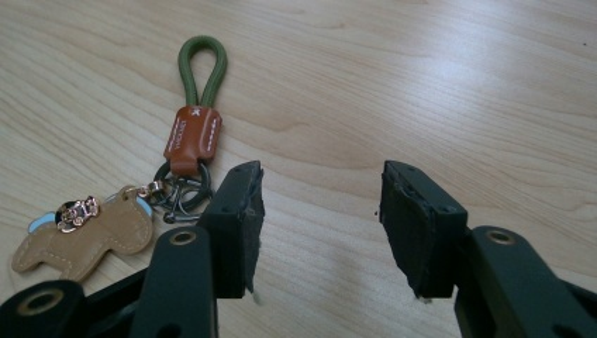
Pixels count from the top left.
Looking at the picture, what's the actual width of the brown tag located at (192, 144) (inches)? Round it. 1 in
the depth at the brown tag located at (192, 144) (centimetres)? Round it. 15 cm
